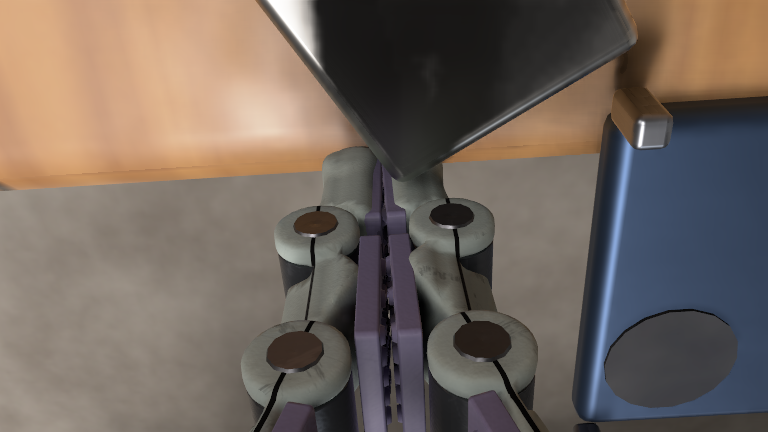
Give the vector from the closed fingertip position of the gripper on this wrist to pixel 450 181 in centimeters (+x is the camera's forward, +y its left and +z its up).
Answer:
(100.4, -10.9, 6.0)

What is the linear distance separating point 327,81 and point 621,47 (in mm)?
50

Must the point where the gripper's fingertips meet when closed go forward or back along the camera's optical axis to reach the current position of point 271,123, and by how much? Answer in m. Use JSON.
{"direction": "forward", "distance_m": 0.020}

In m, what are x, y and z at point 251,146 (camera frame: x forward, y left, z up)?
(0.164, 0.031, 0.016)

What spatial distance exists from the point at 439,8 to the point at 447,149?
0.03 m

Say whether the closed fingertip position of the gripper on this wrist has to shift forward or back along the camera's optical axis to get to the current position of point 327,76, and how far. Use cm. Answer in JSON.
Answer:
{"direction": "back", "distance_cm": 2.2}

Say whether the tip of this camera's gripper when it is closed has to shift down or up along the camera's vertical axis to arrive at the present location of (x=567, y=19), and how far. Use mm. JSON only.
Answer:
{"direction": "up", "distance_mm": 35}

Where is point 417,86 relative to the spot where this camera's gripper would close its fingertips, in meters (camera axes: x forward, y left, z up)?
(-0.021, -0.005, 0.025)

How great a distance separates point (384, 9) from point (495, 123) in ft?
0.09

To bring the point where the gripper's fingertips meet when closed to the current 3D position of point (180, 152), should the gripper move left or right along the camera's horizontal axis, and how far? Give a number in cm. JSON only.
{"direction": "left", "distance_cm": 4.9}

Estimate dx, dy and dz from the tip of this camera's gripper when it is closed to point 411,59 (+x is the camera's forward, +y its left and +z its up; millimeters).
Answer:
(-24, -4, 29)

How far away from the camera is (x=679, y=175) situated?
16.0 cm

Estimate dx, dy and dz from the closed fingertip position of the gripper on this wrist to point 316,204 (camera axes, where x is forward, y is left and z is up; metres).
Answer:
(1.022, 0.113, 0.022)

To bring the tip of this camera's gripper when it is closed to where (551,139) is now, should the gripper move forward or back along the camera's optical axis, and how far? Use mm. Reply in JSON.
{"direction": "forward", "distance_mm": 26}

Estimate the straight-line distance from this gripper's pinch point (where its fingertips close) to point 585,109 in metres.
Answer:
0.06

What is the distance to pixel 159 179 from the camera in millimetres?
177

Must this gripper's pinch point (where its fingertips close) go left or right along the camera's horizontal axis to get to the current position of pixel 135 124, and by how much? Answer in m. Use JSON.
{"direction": "left", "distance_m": 0.057}

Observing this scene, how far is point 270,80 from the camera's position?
15.4 centimetres

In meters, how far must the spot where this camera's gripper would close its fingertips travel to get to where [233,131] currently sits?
0.05

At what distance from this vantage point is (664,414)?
0.664ft
